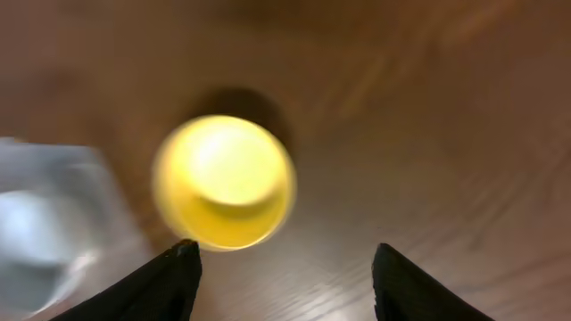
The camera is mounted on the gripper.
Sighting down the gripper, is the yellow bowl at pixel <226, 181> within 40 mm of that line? No
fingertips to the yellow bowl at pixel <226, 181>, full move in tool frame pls 5.8 cm left, 6.9 cm down, 18.2 cm forward
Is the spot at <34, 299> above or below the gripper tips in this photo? Below
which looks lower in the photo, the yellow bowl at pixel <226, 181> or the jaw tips The jaw tips
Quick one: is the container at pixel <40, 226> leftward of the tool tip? Yes
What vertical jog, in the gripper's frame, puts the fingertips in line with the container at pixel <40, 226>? 12.5 cm down
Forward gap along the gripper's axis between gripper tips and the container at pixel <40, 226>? Roughly 17.8 cm
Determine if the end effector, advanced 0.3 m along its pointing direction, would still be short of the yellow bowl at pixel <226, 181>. No
